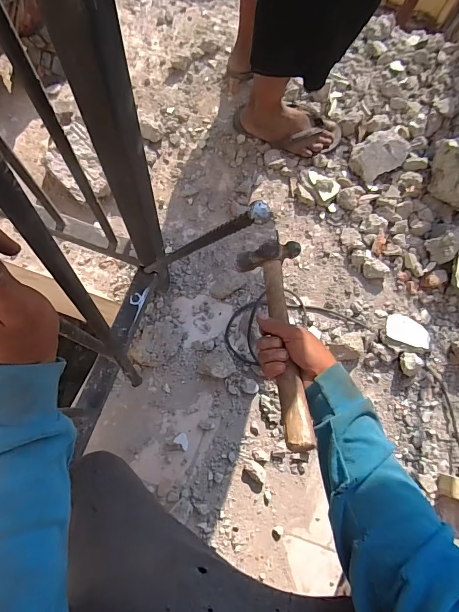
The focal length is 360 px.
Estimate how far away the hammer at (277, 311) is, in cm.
49.1
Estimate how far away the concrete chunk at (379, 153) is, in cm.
88.5
